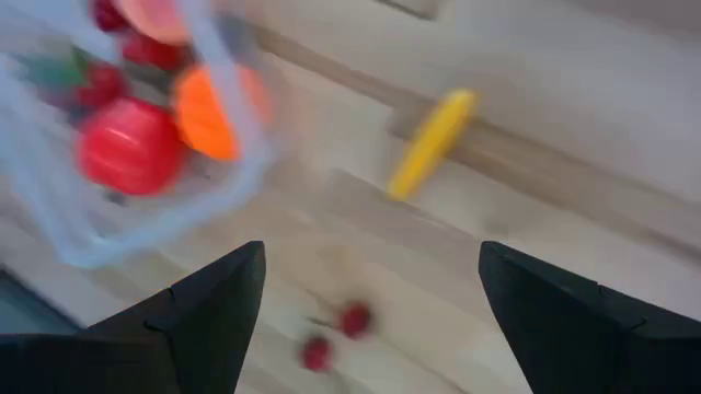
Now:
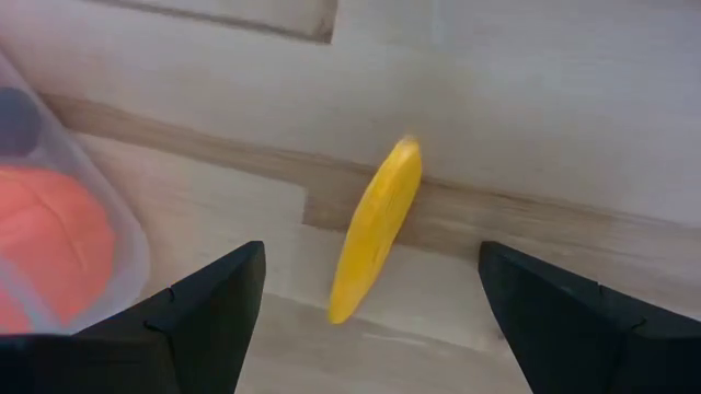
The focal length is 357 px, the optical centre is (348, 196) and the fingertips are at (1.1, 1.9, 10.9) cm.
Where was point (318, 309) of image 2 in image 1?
[380, 190]
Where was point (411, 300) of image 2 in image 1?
[444, 197]
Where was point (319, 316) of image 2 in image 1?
[381, 196]
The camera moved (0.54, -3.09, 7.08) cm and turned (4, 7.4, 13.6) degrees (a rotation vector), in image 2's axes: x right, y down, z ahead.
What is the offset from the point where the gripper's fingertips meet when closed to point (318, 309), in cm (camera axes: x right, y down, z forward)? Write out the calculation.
In image 1: (380, 190)
Lens distortion: small
With the camera's turn undone = (380, 190) rotated by (-4, -7.4, -13.6) degrees = (335, 213)
Shift in y = 213 - 309 = -96 px
Pixels from centre = 213 - 196 = 17 px
Depth = (focal length × move down - pixels from centre × move ahead) / shift = (357 × (-3.09) - 17 × 7.08) / (-96) = (-1103.13 - 120.36) / (-96) = -1223.49 / (-96) = 12.7 cm
Right of the camera = (x - centre x) × depth / focal length = (318 - 348) × 12.7 / 357 = -1.1 cm
Down from the camera = (y - centre y) × depth / focal length = (309 - 196) × 12.7 / 357 = 4.0 cm
From the fingertips = (right, down, depth) - fingertips = (-1.1, 4.0, 12.7) - (1.1, 1.9, 10.9) = (-2.2, 2.1, 1.8) cm
Between the fingers? no
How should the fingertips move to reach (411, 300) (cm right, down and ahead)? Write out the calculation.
In image 1: (444, 197)
Lens distortion: small
With the camera's turn undone = (444, 197) rotated by (-4, -7.4, -13.6) degrees = (397, 205)
Shift in y = 205 - 300 = -95 px
Pixels from centre = 205 - 196 = 9 px
Depth = (focal length × move down - pixels from centre × move ahead) / shift = (357 × (-3.09) - 9 × 7.08) / (-95) = (-1103.13 - 63.72) / (-95) = -1166.85 / (-95) = 12.3 cm
Right of the camera = (x - centre x) × depth / focal length = (411 - 348) × 12.3 / 357 = 2.2 cm
Down from the camera = (y - centre y) × depth / focal length = (300 - 196) × 12.3 / 357 = 3.6 cm
From the fingertips = (right, down, depth) - fingertips = (2.2, 3.6, 12.3) - (1.1, 1.9, 10.9) = (1.1, 1.7, 1.4) cm
Between the fingers? no
